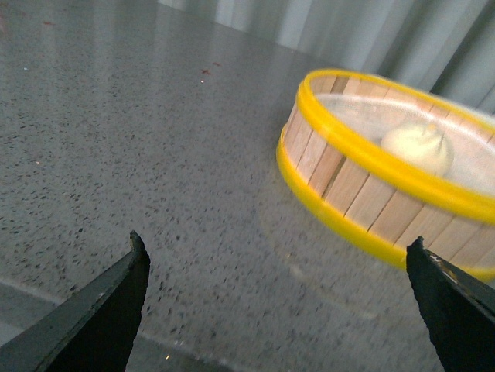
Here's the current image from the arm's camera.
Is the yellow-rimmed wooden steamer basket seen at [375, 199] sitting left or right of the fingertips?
Right.
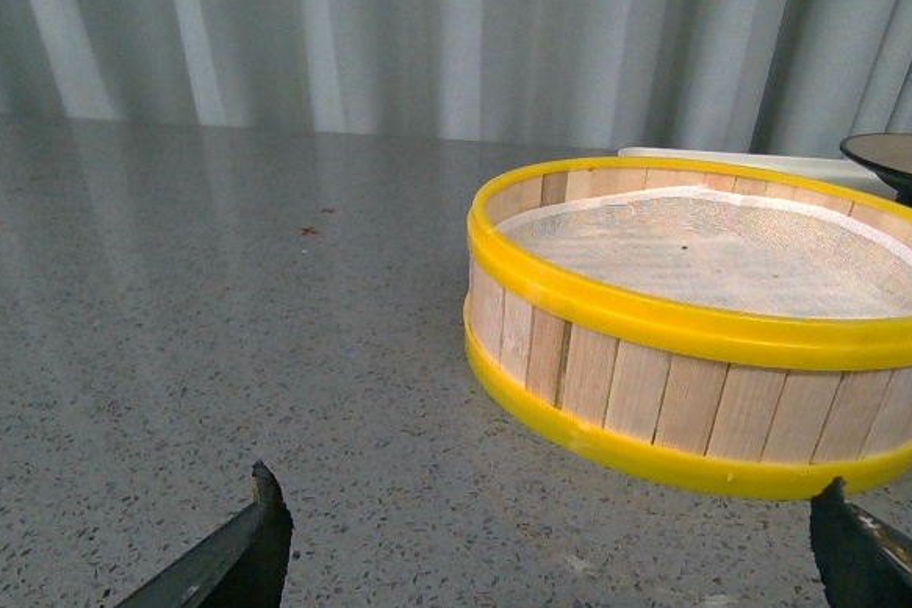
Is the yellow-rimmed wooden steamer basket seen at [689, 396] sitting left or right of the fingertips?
Right.
